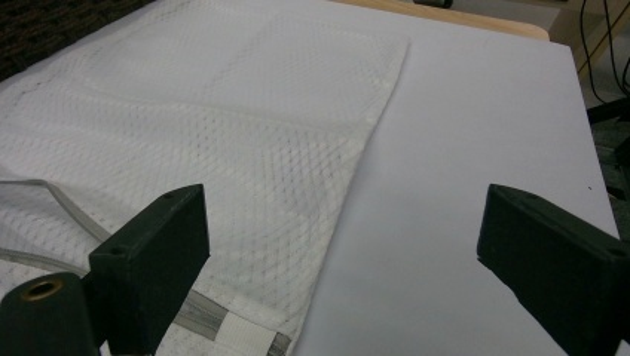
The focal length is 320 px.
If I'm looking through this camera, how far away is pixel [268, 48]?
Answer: The estimated depth of pixel [268, 48] from the camera is 31.2cm.
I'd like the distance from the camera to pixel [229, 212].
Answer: The camera sees pixel [229, 212] at a depth of 18.7cm.
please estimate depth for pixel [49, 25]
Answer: Pixel [49, 25] sits 29.0cm from the camera.
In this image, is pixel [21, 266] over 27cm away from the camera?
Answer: no
